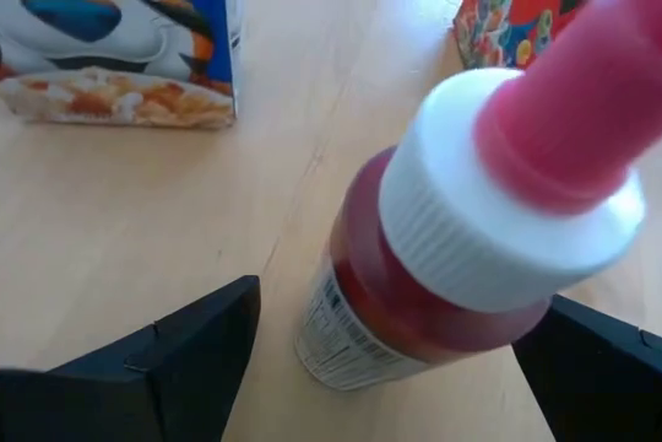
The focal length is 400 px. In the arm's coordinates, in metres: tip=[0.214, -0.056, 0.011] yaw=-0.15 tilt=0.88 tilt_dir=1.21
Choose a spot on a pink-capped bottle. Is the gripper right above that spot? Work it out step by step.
Pink-capped bottle: pixel (493, 210)
Going straight down, the gripper lands at: (357, 316)
Error right in the image ≈ -0.013 m (as if seen from straight overhead; perspective puts the point's pixel right of the landing spot)
Error up in the image ≈ -0.016 m (as if seen from straight overhead; perspective puts the point's pixel above the landing spot)
Image right, in the arm's axes = (cos(yaw), sin(yaw)) = (cos(-0.15), sin(-0.15)) = (0.989, -0.149)
Image up, in the arm's axes = (-sin(yaw), cos(yaw)) = (0.149, 0.989)
Move = error right × image right + error up × image up = -0.013 × (0.989, -0.149) + (-0.016) × (0.149, 0.989) = (-0.015, -0.014) m
Goal = tip + move = (0.214, -0.056) + (-0.015, -0.014) = (0.199, -0.070) m
Distance to move = √((-0.015)² + (-0.014)²) = 0.021 m
Lined up (within 0.02 m)? 0.021 ≥ 0.02, so no
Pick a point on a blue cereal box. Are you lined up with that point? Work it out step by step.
Blue cereal box: pixel (103, 62)
Going straight down, the gripper lands at: (357, 316)
Error right in the image ≈ -0.085 m
Error up in the image ≈ 0.063 m
Image right, in the arm's axes = (cos(yaw), sin(yaw)) = (cos(-0.15), sin(-0.15)) = (0.989, -0.149)
Image up, in the arm's axes = (-sin(yaw), cos(yaw)) = (0.149, 0.989)
Move = error right × image right + error up × image up = -0.085 × (0.989, -0.149) + 0.063 × (0.149, 0.989) = (-0.075, 0.075) m
Goal = tip + move = (0.214, -0.056) + (-0.075, 0.075) = (0.139, 0.019) m
Distance to move = √((-0.075)² + 0.075²) = 0.106 m
Lined up (within 0.02 m)? 0.106 ≥ 0.02, so no
